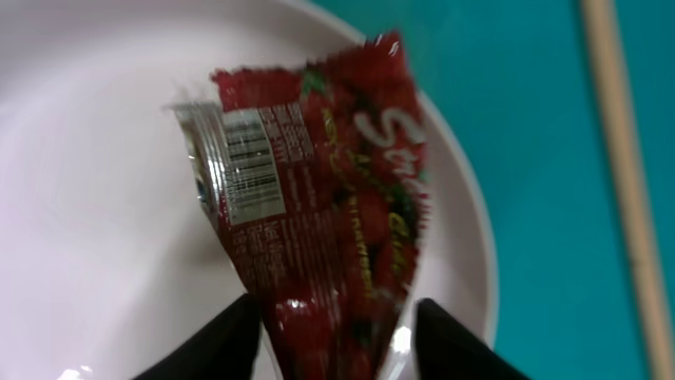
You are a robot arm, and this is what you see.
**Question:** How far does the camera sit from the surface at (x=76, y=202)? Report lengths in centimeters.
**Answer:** About 11.5 cm.

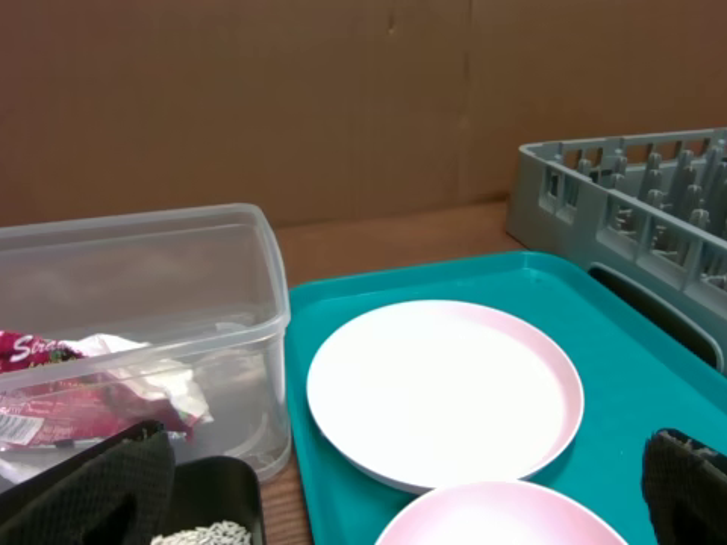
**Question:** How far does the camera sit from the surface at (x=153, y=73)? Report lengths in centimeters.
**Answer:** About 51.2 cm.

